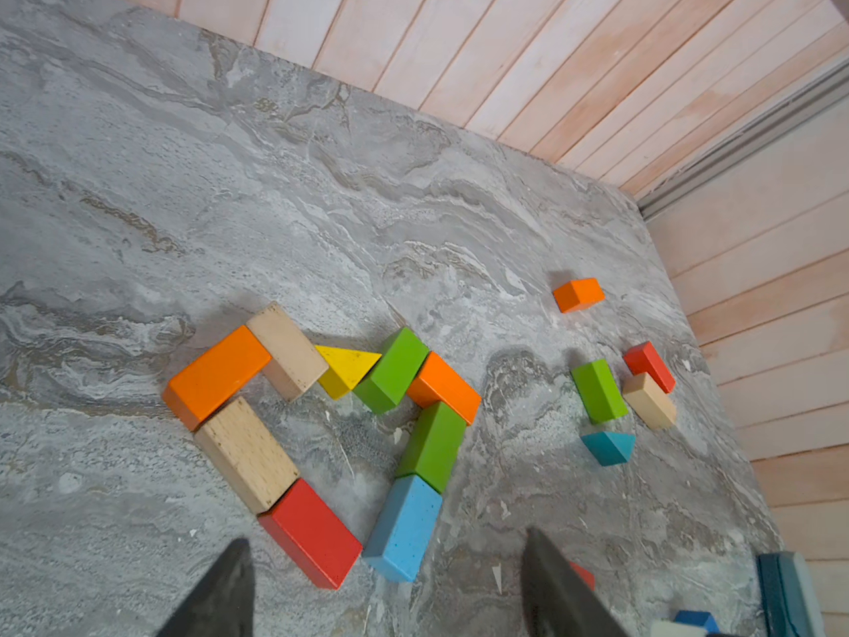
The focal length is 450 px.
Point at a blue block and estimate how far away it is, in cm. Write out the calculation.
Position in the image: (410, 510)
Endpoints: (379, 516), (430, 539)
Size in the image = sqrt((430 - 379)^2 + (539 - 516)^2) = 56 px
Physical size: about 3.7 cm
Depth = focal length * physical size / size in the image = 450 * 3.7 / 56 = 29.7 cm
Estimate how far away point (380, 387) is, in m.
0.33
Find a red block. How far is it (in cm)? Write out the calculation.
Position in the image: (317, 541)
Endpoints: (280, 499), (347, 574)
Size in the image = sqrt((347 - 280)^2 + (574 - 499)^2) = 101 px
Physical size: about 5.8 cm
Depth = focal length * physical size / size in the image = 450 * 5.8 / 101 = 25.8 cm
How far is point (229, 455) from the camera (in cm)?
25.8
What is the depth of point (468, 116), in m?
0.58
